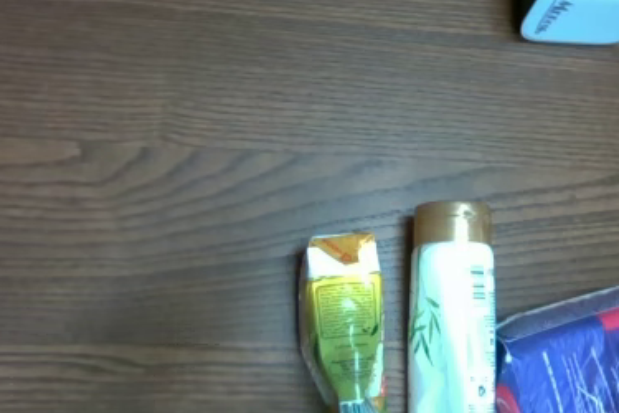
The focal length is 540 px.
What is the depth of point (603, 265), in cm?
37.8
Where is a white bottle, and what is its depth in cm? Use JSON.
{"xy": [451, 296], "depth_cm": 30.7}
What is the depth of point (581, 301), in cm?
35.8
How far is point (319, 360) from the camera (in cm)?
29.0
